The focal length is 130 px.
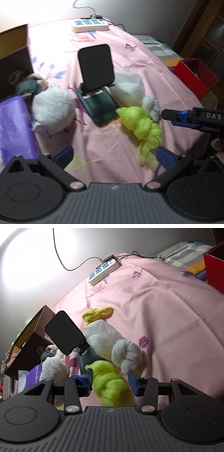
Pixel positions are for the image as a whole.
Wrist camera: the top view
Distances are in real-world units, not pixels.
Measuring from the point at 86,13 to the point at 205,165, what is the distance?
2.759 ft

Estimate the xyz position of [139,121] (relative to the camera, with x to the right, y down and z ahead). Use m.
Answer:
(0.053, 0.017, 0.247)

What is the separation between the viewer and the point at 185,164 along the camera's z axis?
0.242 feet

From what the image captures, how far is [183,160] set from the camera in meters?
0.08

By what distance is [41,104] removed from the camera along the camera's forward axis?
200 mm

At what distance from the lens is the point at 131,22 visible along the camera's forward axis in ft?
2.65

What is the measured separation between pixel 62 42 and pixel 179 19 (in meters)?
1.24

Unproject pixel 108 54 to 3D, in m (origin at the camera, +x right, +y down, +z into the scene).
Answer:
(-0.007, -0.116, 0.245)

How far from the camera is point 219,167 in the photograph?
61mm

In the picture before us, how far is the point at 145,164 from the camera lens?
239mm

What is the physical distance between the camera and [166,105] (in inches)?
13.65

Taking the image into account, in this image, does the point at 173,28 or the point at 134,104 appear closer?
the point at 134,104

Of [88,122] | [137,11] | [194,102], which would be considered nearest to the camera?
[88,122]

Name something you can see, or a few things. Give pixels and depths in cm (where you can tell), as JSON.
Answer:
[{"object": "grey plush", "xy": [29, 86], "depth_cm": 23.3}, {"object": "purple tissue pack", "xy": [15, 128], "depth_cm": 16.4}, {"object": "dark folding phone stand", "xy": [97, 83], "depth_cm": 25.2}, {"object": "brown cardboard box", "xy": [0, 75]}]

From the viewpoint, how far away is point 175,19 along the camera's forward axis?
95.5cm

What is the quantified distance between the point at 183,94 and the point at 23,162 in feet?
1.48

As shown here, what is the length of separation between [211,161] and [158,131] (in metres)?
0.17

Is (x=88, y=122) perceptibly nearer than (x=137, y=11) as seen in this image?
Yes
